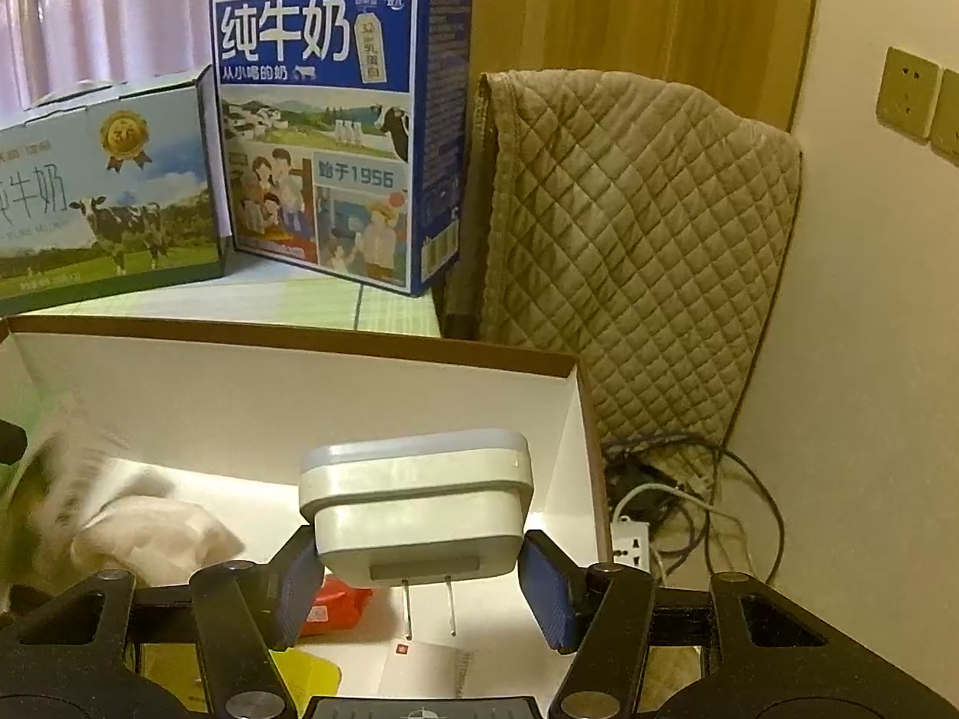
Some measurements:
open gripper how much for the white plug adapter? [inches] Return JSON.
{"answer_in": 1.8}
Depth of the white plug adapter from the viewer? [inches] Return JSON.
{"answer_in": 4.5}
